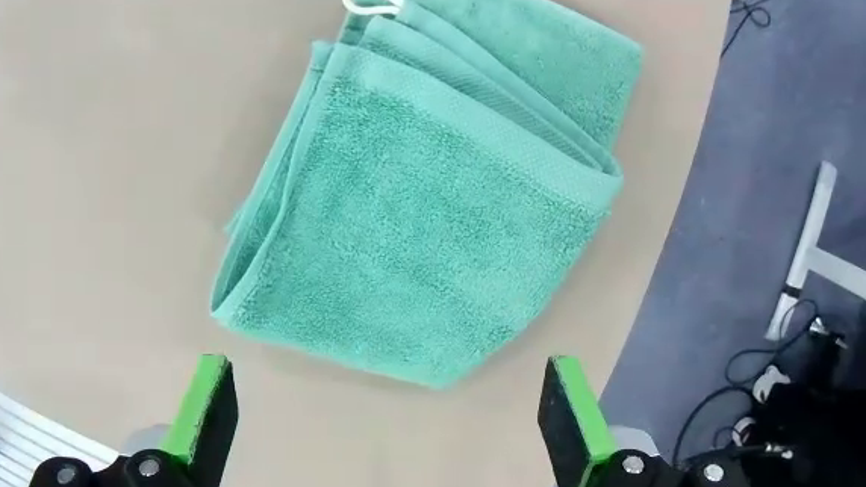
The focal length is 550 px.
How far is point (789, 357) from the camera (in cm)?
125.3
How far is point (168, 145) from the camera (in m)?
0.340
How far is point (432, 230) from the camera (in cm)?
31.2
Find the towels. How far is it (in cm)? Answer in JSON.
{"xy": [429, 215], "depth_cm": 31.0}
